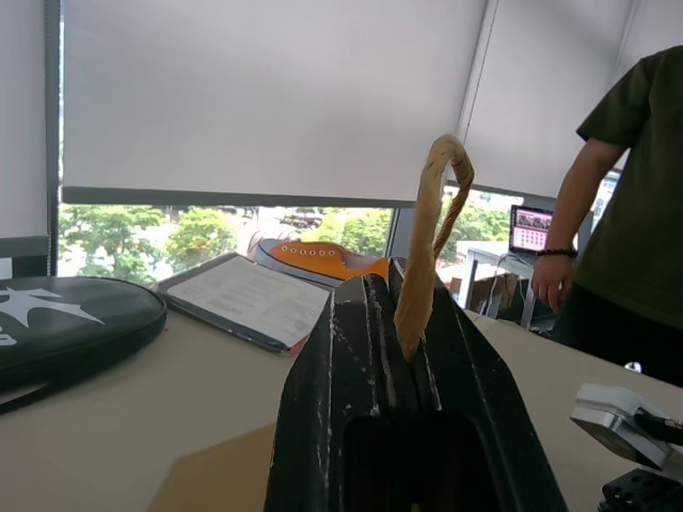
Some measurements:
Measure point (467, 111) to point (82, 78), straight line. (in m)
1.15

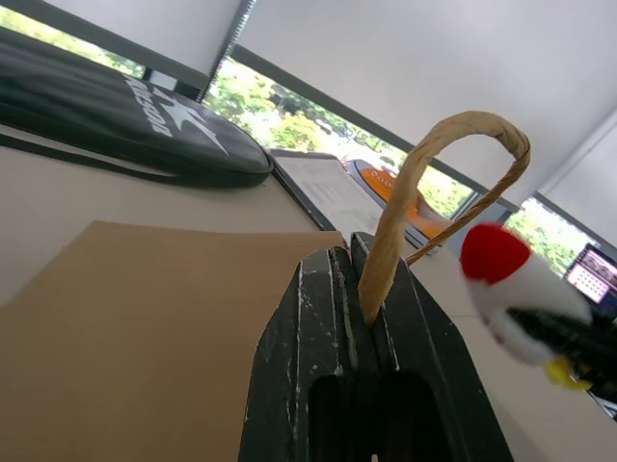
Measure point (317, 90) to point (332, 211), straight line. (in m)
0.36

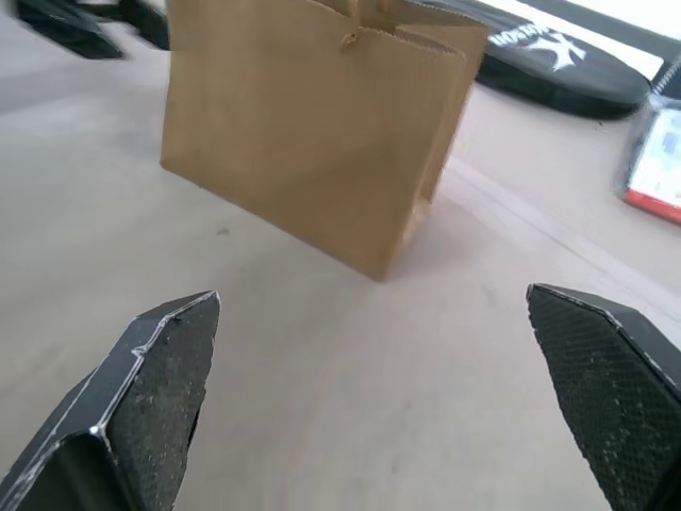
Measure point (267, 44) to point (665, 244), straight line. (in m)
0.34

